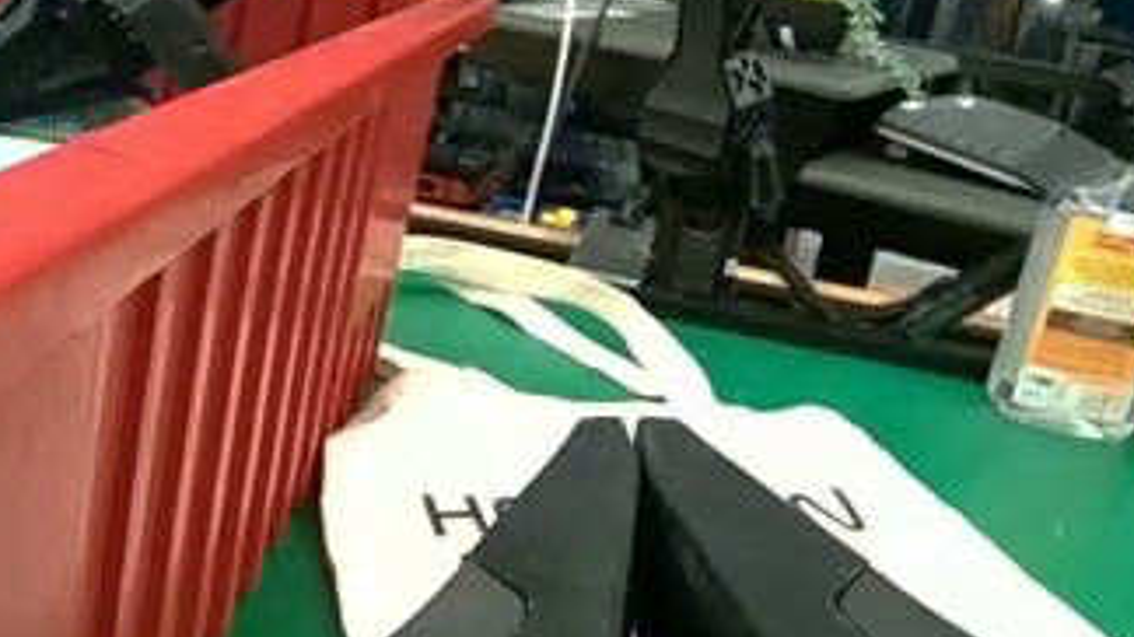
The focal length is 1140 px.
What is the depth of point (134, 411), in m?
0.22
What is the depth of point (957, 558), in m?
0.50
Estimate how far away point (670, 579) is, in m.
0.09
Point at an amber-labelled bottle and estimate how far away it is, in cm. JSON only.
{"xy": [1090, 306], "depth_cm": 65.3}
